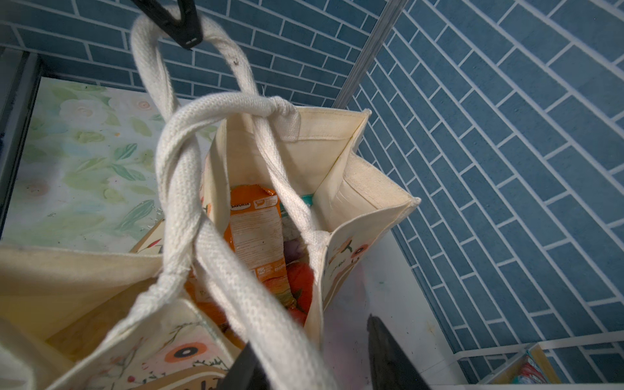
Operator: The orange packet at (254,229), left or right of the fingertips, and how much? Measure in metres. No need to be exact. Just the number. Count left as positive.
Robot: 0.07
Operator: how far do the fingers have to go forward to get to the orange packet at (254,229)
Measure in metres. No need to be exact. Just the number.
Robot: 0.15
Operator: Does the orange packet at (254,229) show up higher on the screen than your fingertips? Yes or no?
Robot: yes
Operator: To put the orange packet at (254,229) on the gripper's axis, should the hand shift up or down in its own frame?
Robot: down
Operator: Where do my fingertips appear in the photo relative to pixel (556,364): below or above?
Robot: above
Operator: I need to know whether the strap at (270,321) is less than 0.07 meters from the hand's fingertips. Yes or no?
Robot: yes
